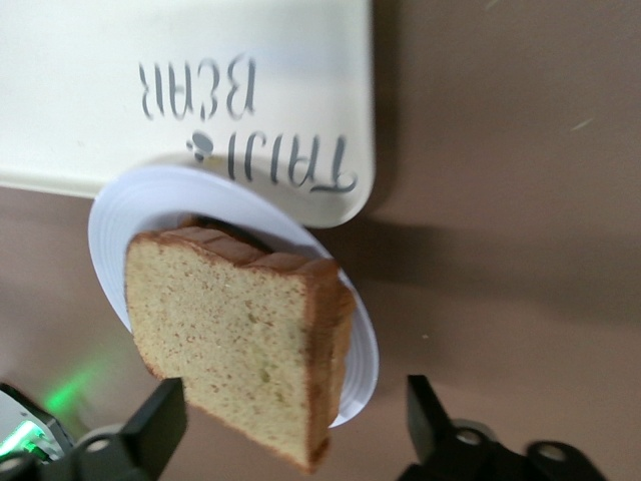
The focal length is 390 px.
<question>Across and up/down, how far is the slice at (230, 331) from where the TCP is pointing?</question>
<answer>3.6 centimeters to the left / 1.0 centimeters up.</answer>
<question>how far till the fingertips are even with the slice at (230, 331)</question>
<answer>3.6 centimeters.</answer>
<question>Do you know how far the fingertips are from the plate at (363, 351)?</question>
<answer>6.5 centimeters.</answer>
